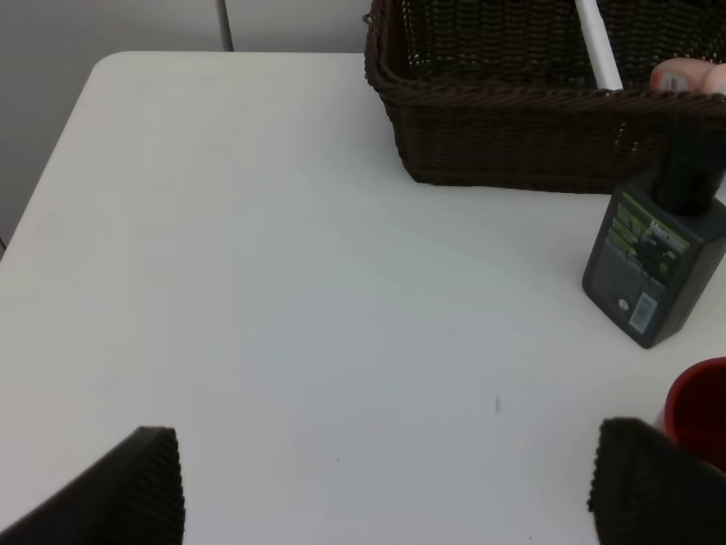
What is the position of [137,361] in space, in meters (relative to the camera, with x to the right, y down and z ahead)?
(-0.143, 0.052, 0.428)

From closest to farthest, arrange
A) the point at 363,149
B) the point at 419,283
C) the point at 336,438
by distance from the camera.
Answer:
the point at 336,438, the point at 419,283, the point at 363,149

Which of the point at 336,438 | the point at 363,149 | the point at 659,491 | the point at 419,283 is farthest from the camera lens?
the point at 363,149

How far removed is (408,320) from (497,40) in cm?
28.7

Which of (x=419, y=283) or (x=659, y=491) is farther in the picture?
(x=419, y=283)

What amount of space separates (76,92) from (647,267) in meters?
0.587

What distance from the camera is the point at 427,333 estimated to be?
17.41 inches

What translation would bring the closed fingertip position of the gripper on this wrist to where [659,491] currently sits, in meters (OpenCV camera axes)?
(0.038, 0.000, -0.024)

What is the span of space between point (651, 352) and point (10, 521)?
0.379 meters

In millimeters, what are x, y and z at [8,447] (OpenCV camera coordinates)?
(-203, 96, 391)

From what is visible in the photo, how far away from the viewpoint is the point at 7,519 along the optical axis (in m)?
0.365

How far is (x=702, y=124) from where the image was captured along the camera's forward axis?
1.457 ft

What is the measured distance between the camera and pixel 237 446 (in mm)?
392

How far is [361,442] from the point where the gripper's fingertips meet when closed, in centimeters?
27.7

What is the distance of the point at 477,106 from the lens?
1.459ft

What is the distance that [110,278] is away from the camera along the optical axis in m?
0.472

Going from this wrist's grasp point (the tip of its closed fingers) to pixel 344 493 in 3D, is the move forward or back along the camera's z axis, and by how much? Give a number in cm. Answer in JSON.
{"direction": "forward", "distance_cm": 25.1}

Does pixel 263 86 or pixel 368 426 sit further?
pixel 263 86

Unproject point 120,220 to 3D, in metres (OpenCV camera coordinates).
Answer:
(-0.182, -0.041, 0.507)

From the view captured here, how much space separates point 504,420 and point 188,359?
0.196 meters

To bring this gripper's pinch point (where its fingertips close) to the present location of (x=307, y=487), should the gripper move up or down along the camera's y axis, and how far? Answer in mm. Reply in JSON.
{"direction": "down", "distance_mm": 84}

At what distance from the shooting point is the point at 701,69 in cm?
49.4

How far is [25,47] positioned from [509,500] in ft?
2.017

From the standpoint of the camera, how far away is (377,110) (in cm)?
59.2

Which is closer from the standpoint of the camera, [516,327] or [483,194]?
[516,327]

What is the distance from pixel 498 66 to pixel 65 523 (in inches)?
23.04

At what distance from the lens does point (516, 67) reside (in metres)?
0.607
